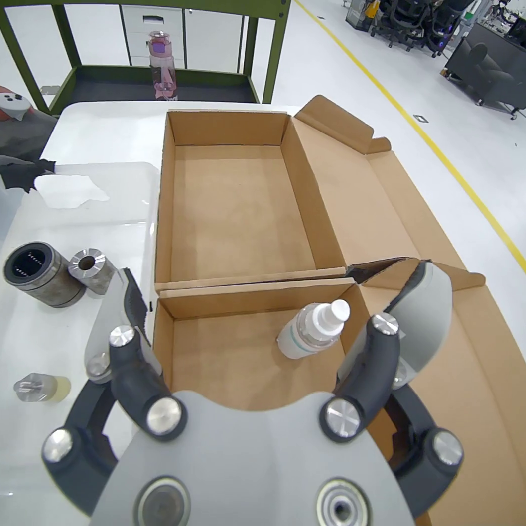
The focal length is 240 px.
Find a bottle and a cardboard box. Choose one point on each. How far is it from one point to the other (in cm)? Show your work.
Bottle: pixel (315, 328), depth ~ 19.0 cm
Cardboard box: pixel (266, 216), depth ~ 38.6 cm
Gap across the image ~ 12.6 cm
Depth gap = 38.6 - 19.0 = 19.6 cm
Total distance = sqrt(gap across the image**2 + depth gap**2) = sqrt(12.6**2 + 19.6**2) = 23.3 cm
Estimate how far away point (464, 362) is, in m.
0.299
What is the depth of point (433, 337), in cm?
8.1
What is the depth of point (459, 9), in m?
2.770
